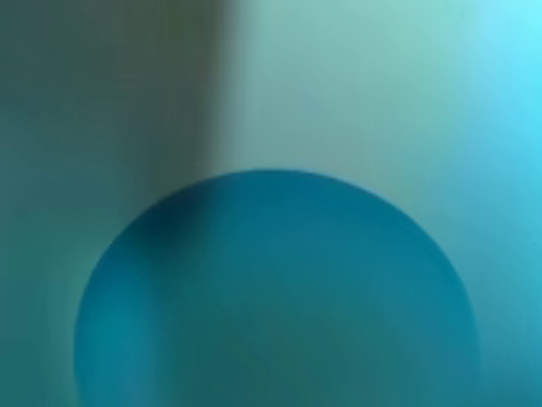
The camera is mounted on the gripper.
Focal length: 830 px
Q1. Looking at this photo, what's the depth of the point at 24,19? Give it in centimeters. Answer in a sentence.
A1. The point at 24,19 sits 7.6 centimetres from the camera.

Q2. How far from the camera would you say the point at 500,375 is? Give it in centimeters. Answer in a sentence.
A2. The point at 500,375 is at a depth of 8.3 centimetres.

Q3. Depth estimate for the point at 484,36, please. Give it in centimeters. Answer in a sentence.
A3. The range from the camera to the point at 484,36 is 7.5 centimetres.

Q4. Tell me how far into the scene the point at 161,370 sits, measured from the camera. Give it in centimeters. Answer in a sentence.
A4. By my estimate, the point at 161,370 is 8.5 centimetres from the camera.

Q5. what depth is the point at 449,75 at
Give it in centimeters. Answer in a sentence.
A5. The point at 449,75 is at a depth of 7.6 centimetres.

